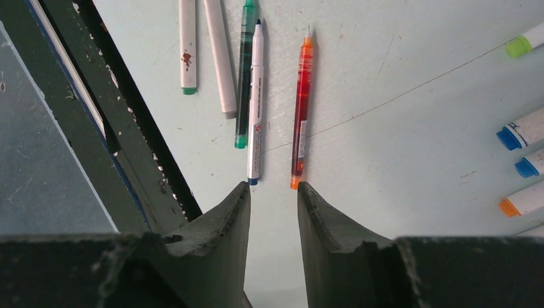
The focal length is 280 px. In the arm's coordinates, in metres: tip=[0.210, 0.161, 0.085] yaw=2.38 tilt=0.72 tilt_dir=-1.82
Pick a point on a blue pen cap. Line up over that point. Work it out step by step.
Blue pen cap: at (505, 135)
Where the gripper would land: (313, 151)
Offset right in the picture ≈ 0.117 m
Offset up in the picture ≈ 0.023 m
Picture right, in the arm's axes = (cos(yaw), sin(yaw)) = (cos(2.38), sin(2.38)) = (-0.724, 0.690)
Picture up, in the arm's axes = (-sin(yaw), cos(yaw)) = (-0.690, -0.724)
Move = offset right · picture right + offset up · picture up = 0.117 · (-0.724, 0.690) + 0.023 · (-0.690, -0.724) = (-0.101, 0.064) m
Goal = tip + move = (0.210, 0.161) + (-0.101, 0.064) = (0.109, 0.225) m
Length of the move = √((-0.101)² + 0.064²) = 0.120 m
Already lined up (within 0.02 m)? 0.120 ≥ 0.02, so no
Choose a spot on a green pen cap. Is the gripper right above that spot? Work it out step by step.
Green pen cap: at (518, 47)
Where the gripper would land: (313, 151)
Offset right in the picture ≈ 0.115 m
Offset up in the picture ≈ 0.071 m
Picture right, in the arm's axes = (cos(yaw), sin(yaw)) = (cos(2.38), sin(2.38)) = (-0.724, 0.690)
Picture up, in the arm's axes = (-sin(yaw), cos(yaw)) = (-0.690, -0.724)
Move = offset right · picture right + offset up · picture up = 0.115 · (-0.724, 0.690) + 0.071 · (-0.690, -0.724) = (-0.132, 0.028) m
Goal = tip + move = (0.210, 0.161) + (-0.132, 0.028) = (0.078, 0.189) m
Length of the move = √((-0.132)² + 0.028²) = 0.135 m
Lined up (within 0.02 m)? 0.135 ≥ 0.02, so no
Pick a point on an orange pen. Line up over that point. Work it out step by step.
Orange pen: at (306, 49)
Where the gripper would land: (313, 151)
Offset right in the picture ≈ -0.004 m
Offset up in the picture ≈ 0.075 m
Picture right, in the arm's axes = (cos(yaw), sin(yaw)) = (cos(2.38), sin(2.38)) = (-0.724, 0.690)
Picture up, in the arm's axes = (-sin(yaw), cos(yaw)) = (-0.690, -0.724)
Move = offset right · picture right + offset up · picture up = -0.004 · (-0.724, 0.690) + 0.075 · (-0.690, -0.724) = (-0.049, -0.057) m
Goal = tip + move = (0.210, 0.161) + (-0.049, -0.057) = (0.161, 0.104) m
Length of the move = √((-0.049)² + (-0.057)²) = 0.075 m
Already lined up (within 0.02 m)? 0.075 ≥ 0.02, so no
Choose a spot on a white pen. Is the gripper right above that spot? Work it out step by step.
White pen: at (257, 67)
Where the gripper would land: (313, 151)
Offset right in the picture ≈ -0.042 m
Offset up in the picture ≈ 0.065 m
Picture right, in the arm's axes = (cos(yaw), sin(yaw)) = (cos(2.38), sin(2.38)) = (-0.724, 0.690)
Picture up, in the arm's axes = (-sin(yaw), cos(yaw)) = (-0.690, -0.724)
Move = offset right · picture right + offset up · picture up = -0.042 · (-0.724, 0.690) + 0.065 · (-0.690, -0.724) = (-0.014, -0.076) m
Goal = tip + move = (0.210, 0.161) + (-0.014, -0.076) = (0.196, 0.085) m
Length of the move = √((-0.014)² + (-0.076)²) = 0.077 m
Lined up (within 0.02 m)? 0.077 ≥ 0.02, so no
